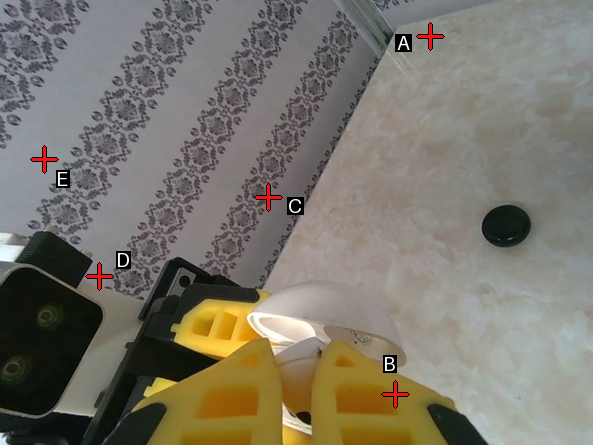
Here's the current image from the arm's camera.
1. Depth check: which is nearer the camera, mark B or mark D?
Mark B.
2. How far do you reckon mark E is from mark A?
65.6 centimetres.
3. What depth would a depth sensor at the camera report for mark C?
72.7 centimetres.
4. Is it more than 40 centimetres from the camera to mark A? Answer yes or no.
Yes.
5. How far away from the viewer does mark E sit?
50.5 centimetres.
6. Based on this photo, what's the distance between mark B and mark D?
61.4 centimetres.
